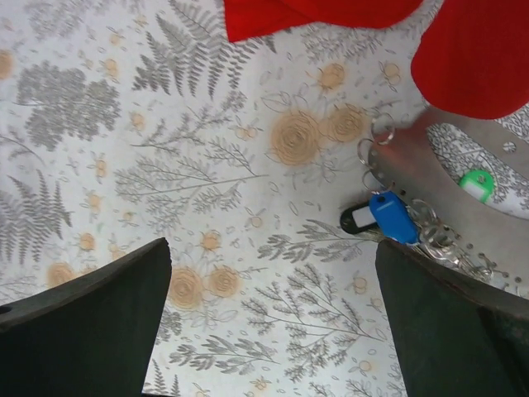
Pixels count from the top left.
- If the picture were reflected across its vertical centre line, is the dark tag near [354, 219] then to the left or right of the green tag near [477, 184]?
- right
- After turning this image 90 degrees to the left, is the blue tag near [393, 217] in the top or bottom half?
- top
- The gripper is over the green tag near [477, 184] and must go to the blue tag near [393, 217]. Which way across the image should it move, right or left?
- left
